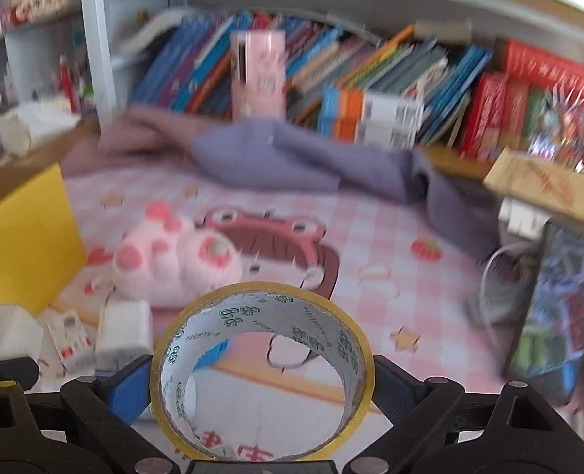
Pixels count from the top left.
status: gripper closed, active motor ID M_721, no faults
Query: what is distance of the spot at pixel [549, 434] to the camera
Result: 5.5 centimetres, roughly.
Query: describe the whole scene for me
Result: Two dark gripper fingers are pinching a roll of tape with a yellowish rim above a table with a pink checked cover. Behind it are a plush toy, a red-framed item and some small off-white blocks, with a dark screen-like device at the right. Purple fabric is draped along the back in front of a shelf of books.
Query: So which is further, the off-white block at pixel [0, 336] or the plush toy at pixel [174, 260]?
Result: The plush toy, I'd say.
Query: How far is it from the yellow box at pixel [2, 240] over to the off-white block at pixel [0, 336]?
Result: Roughly 14.5 centimetres in a straight line.
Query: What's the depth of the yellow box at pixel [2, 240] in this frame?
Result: 23.2 centimetres from the camera.
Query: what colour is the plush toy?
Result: Pink
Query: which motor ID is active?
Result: M_721
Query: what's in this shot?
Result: A gripper holds a patterned tape roll over a cluttered desk, with a plush toy and a row of books behind it.
